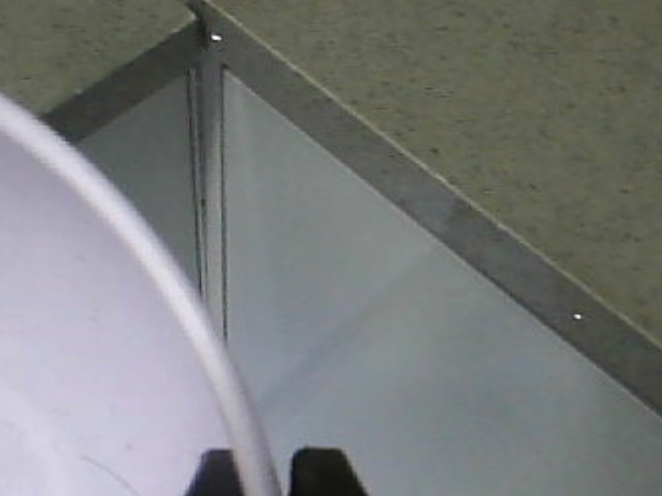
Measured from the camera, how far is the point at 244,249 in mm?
751

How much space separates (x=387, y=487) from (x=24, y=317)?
650 millimetres

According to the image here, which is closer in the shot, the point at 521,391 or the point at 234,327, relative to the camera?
the point at 521,391

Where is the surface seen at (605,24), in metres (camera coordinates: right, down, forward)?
(0.152, -0.124, 0.567)

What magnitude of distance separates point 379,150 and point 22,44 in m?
0.206

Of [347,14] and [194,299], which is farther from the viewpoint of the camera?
[347,14]

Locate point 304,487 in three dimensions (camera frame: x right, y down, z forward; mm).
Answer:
(-3, 26, 106)

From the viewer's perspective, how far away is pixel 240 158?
656 millimetres

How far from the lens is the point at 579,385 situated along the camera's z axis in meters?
0.526

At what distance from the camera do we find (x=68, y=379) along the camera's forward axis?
15.4 cm

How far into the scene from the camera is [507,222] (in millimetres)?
481

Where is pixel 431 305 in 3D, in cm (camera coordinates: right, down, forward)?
(5.7, 3.3, 57.0)

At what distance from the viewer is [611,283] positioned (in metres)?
0.465

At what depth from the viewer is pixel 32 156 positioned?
0.438ft

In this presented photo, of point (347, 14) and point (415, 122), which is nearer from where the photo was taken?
point (415, 122)

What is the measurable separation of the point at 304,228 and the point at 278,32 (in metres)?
0.110

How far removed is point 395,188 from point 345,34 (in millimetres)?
83

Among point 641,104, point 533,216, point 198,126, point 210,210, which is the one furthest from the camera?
point 210,210

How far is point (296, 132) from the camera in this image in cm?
58.1

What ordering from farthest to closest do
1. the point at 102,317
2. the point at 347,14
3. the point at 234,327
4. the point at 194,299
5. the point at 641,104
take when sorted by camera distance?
1. the point at 234,327
2. the point at 347,14
3. the point at 641,104
4. the point at 102,317
5. the point at 194,299

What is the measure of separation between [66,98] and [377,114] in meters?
0.165

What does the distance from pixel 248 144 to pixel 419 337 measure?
0.165 metres

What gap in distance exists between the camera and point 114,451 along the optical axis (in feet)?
0.504
